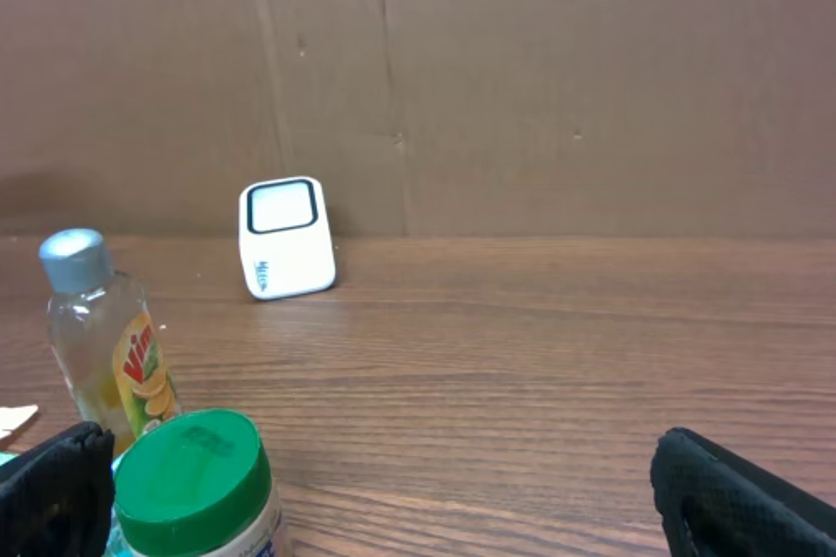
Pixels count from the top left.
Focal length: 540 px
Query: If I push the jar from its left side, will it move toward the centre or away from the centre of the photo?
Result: toward the centre
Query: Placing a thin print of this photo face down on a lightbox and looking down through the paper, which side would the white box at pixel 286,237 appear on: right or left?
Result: right
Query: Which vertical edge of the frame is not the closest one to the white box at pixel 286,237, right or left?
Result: right
